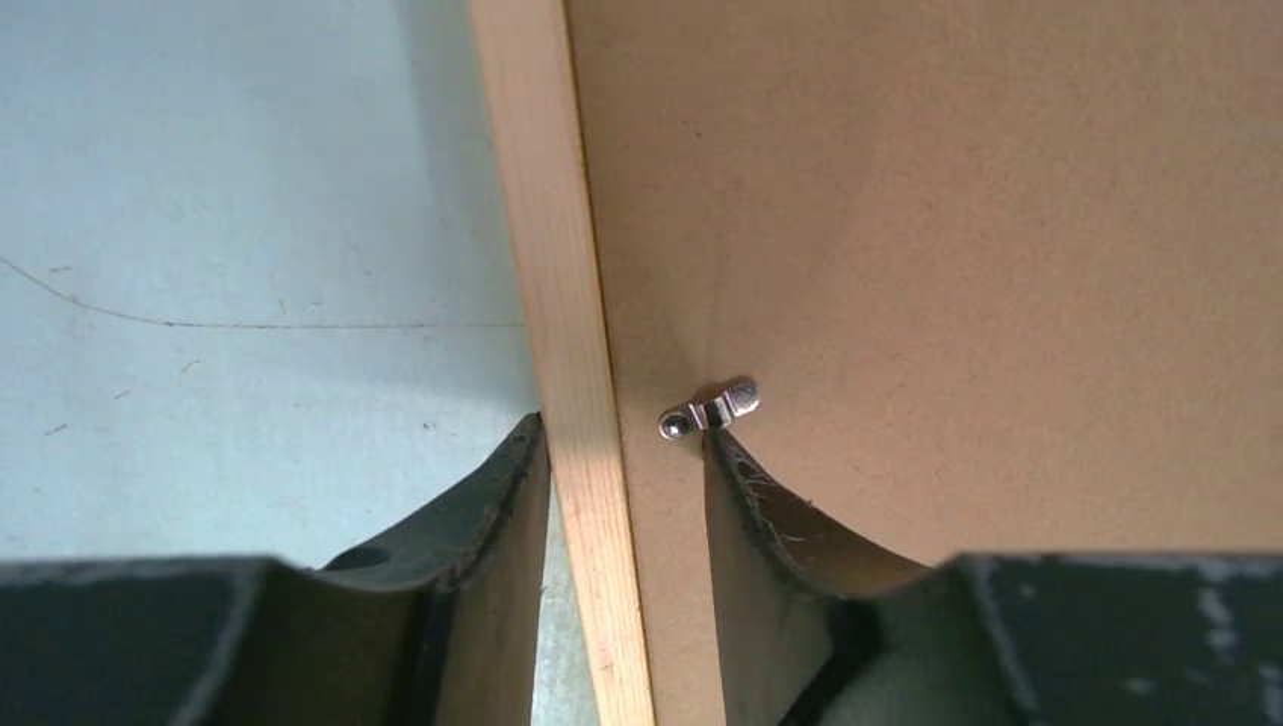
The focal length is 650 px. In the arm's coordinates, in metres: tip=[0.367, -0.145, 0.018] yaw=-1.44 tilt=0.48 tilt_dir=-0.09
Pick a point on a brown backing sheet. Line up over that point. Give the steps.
Brown backing sheet: pixel (937, 197)
Spot straight below the gripper: (635, 430)
Offset right in the image: about 0.064 m
Offset up in the image: about 0.053 m
Image right, in the arm's axes = (cos(yaw), sin(yaw)) = (cos(-1.44), sin(-1.44)) = (0.130, -0.991)
Image up, in the arm's axes = (-sin(yaw), cos(yaw)) = (0.991, 0.130)
Move = offset right * image right + offset up * image up = 0.064 * (0.130, -0.991) + 0.053 * (0.991, 0.130) = (0.061, -0.057) m
Target = tip + move = (0.367, -0.145) + (0.061, -0.057) = (0.428, -0.202) m
Distance to move = sqrt(0.061^2 + (-0.057)^2) = 0.083 m
Lined up before the move (within 0.02 m)? 0.083 >= 0.02, so no
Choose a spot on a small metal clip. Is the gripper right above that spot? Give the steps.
Small metal clip: pixel (701, 415)
Spot straight below the gripper: (635, 430)
Offset right in the image: about 0.016 m
Offset up in the image: about 0.004 m
Image right, in the arm's axes = (cos(yaw), sin(yaw)) = (cos(-1.44), sin(-1.44)) = (0.130, -0.991)
Image up, in the arm's axes = (-sin(yaw), cos(yaw)) = (0.991, 0.130)
Move = offset right * image right + offset up * image up = 0.016 * (0.130, -0.991) + 0.004 * (0.991, 0.130) = (0.006, -0.015) m
Target = tip + move = (0.367, -0.145) + (0.006, -0.015) = (0.373, -0.160) m
Distance to move = sqrt(0.006^2 + (-0.015)^2) = 0.016 m
Lined up (within 0.02 m)? 0.016 < 0.02, so yes
